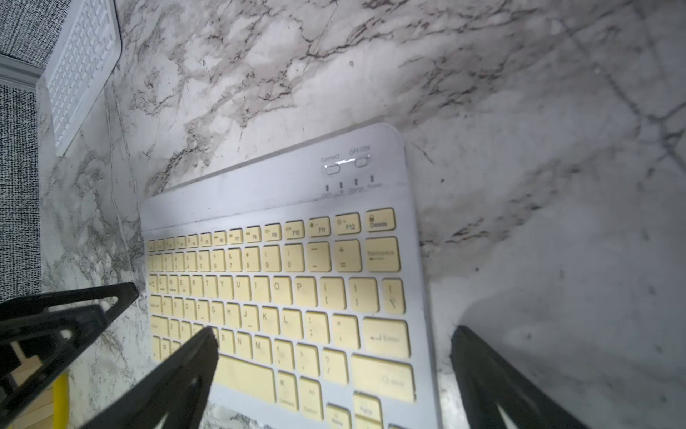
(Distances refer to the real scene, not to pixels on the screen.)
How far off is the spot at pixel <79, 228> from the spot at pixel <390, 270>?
46.8 centimetres.
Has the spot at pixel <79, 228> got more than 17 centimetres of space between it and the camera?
Yes.
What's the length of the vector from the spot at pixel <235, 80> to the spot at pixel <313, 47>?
7.0 centimetres.
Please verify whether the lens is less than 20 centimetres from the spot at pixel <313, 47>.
Yes.
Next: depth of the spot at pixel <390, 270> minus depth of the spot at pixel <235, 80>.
-5.9 centimetres.
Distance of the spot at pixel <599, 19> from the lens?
7.9 centimetres.
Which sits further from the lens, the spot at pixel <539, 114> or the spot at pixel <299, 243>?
The spot at pixel <299, 243>.
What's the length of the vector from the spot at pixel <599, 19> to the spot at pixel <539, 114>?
3.1 centimetres.
